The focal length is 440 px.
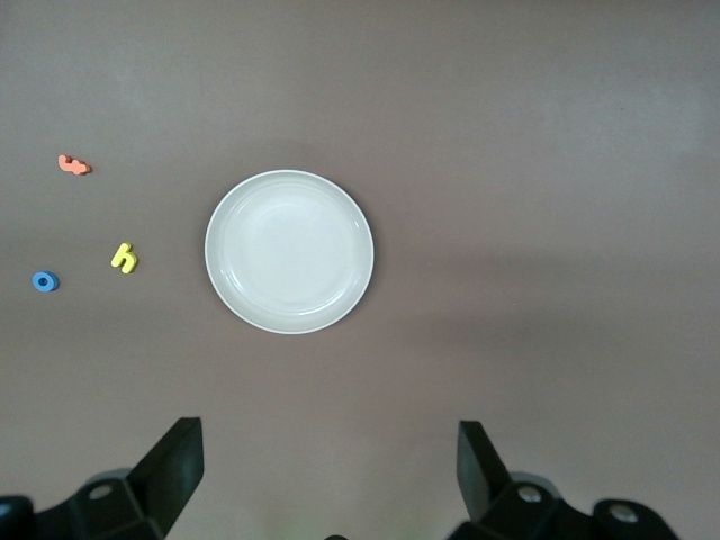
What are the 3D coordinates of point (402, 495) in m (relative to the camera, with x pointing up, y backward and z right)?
(-0.327, -0.633, 0.057)

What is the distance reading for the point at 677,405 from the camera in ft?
2.00

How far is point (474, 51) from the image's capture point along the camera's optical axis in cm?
48.9

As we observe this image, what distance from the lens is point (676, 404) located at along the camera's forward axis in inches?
23.94

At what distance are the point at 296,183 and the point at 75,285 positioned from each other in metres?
0.31

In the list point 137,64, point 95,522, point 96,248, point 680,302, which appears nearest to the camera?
point 95,522

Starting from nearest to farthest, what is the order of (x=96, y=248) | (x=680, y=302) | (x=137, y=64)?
(x=137, y=64) < (x=96, y=248) < (x=680, y=302)

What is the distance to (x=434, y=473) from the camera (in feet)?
2.05

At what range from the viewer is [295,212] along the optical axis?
0.52 m

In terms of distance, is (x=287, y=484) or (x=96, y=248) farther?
(x=287, y=484)

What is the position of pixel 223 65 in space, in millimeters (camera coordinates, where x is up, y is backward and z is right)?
(230, -484, -156)

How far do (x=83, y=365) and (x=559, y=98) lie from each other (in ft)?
2.24

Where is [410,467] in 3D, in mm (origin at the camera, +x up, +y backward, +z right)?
(-280, -621, 68)

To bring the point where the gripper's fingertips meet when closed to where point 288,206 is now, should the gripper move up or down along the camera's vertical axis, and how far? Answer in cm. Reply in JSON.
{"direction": "up", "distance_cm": 13.8}

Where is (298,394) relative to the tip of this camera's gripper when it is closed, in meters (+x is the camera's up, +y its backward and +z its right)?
(-0.105, -0.423, -0.076)

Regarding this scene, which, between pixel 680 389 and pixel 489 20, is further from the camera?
pixel 680 389

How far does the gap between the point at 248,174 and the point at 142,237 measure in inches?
6.01

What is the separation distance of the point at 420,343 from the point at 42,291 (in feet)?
1.59

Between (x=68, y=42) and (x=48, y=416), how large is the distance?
473 millimetres

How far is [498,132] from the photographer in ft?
1.68

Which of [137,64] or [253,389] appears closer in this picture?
[137,64]

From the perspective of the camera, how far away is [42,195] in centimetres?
51.1

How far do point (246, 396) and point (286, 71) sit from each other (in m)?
0.41

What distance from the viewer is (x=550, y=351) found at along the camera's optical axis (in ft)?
1.91

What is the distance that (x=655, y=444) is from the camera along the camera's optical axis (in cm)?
62.3

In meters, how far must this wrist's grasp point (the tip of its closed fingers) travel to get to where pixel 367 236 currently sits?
0.37

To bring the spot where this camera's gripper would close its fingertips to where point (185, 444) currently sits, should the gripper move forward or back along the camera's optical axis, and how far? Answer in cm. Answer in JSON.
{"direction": "back", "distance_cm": 3.0}
